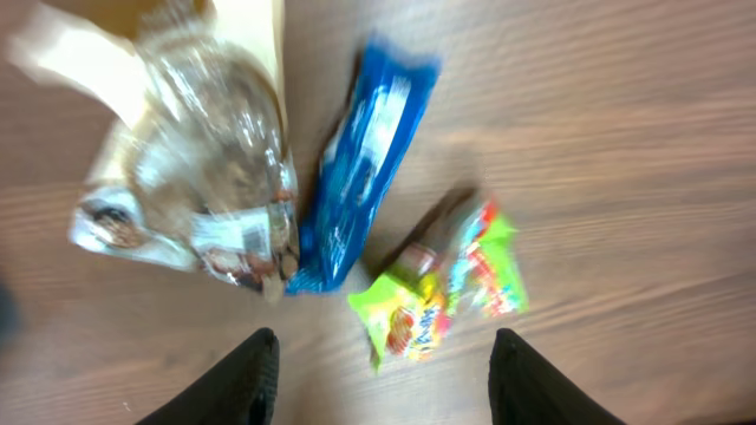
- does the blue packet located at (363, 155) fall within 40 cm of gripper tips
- yes
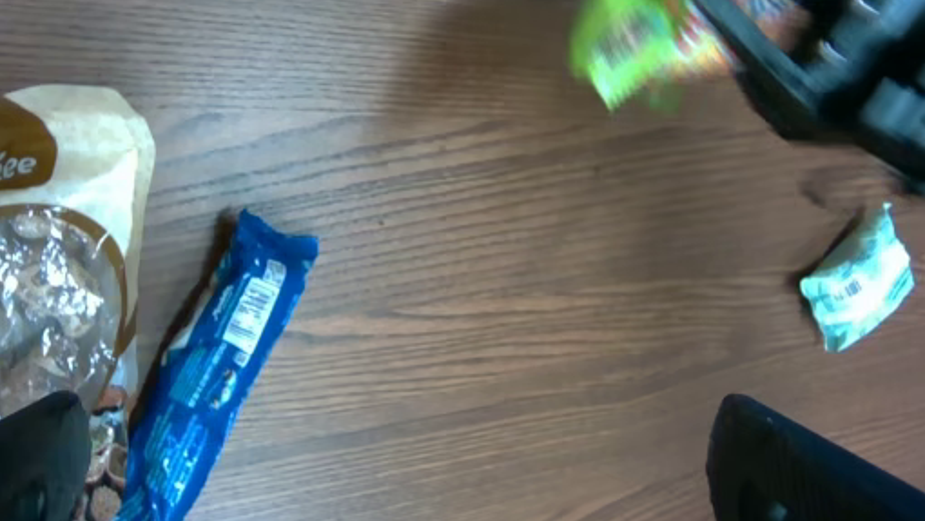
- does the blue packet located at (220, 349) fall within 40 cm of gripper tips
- yes
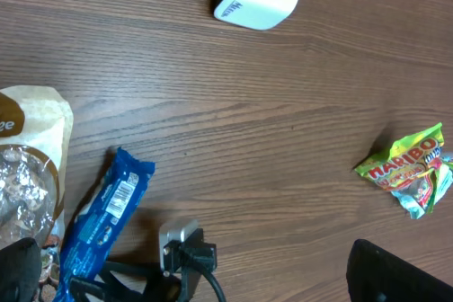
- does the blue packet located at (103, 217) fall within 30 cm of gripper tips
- yes
